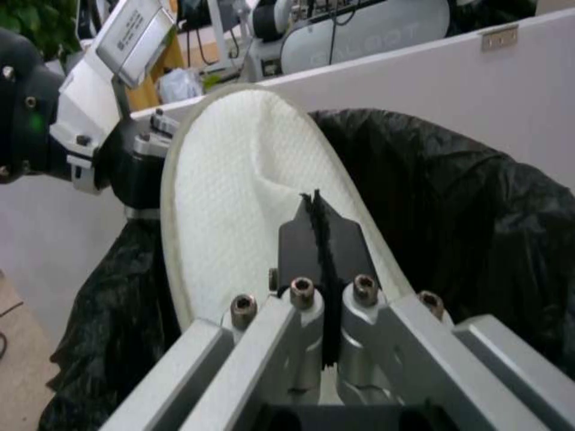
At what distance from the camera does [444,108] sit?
0.424m

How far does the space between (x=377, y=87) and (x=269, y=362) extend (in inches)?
16.03

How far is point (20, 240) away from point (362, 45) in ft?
2.862

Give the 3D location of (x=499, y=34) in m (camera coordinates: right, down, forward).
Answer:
(0.279, -0.178, 0.384)

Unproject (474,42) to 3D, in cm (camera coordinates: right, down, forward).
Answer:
(24.9, -17.3, 38.9)

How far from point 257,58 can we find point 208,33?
1093mm

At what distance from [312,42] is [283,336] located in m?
0.899

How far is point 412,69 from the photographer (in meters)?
0.405

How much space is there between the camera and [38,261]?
1.778ft

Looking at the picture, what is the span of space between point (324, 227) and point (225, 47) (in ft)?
8.350

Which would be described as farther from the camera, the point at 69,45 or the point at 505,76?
the point at 69,45

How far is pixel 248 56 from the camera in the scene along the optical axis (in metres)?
2.027

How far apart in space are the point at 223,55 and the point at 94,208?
2.171 m

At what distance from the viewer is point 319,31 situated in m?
0.862

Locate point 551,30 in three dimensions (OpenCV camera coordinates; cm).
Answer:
(34.2, -17.9, 37.9)

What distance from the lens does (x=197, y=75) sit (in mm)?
2195

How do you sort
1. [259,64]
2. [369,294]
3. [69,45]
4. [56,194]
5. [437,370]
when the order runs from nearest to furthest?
[437,370] → [369,294] → [56,194] → [259,64] → [69,45]

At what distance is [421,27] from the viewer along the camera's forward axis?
830 millimetres

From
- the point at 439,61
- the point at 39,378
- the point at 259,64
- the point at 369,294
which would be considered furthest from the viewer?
the point at 259,64

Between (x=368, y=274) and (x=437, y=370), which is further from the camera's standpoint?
(x=368, y=274)

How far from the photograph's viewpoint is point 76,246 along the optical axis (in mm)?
523

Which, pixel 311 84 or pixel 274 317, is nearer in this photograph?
pixel 274 317

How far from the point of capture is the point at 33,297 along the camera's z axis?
1.900 feet
